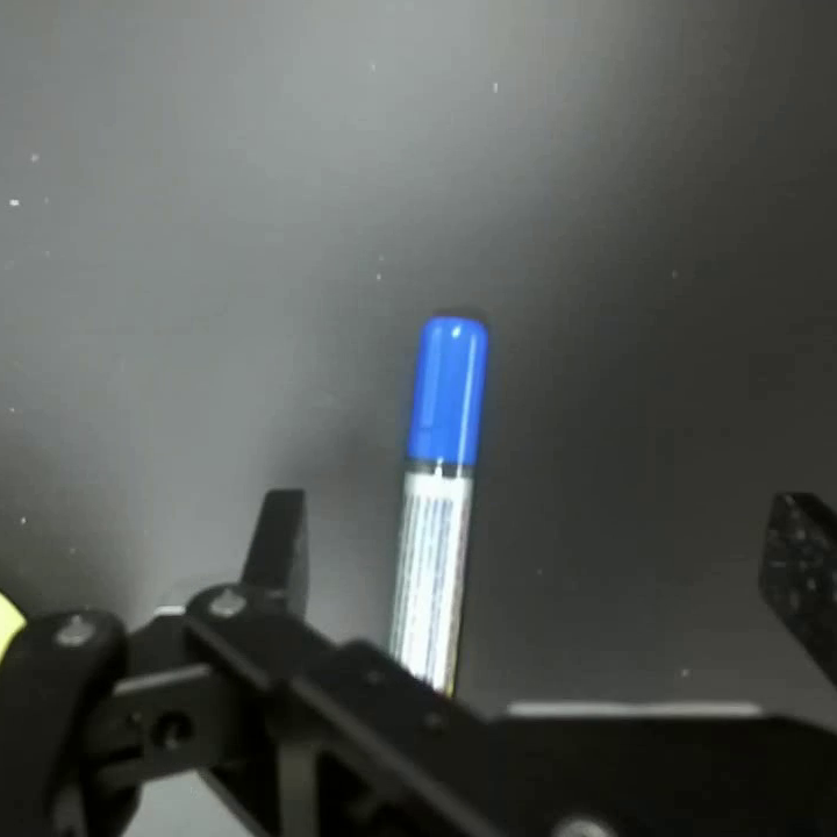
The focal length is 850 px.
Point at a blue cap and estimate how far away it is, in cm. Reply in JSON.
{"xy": [456, 341], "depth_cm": 21.5}
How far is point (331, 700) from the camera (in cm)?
8.9
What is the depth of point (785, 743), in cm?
9.2
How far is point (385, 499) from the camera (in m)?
0.228
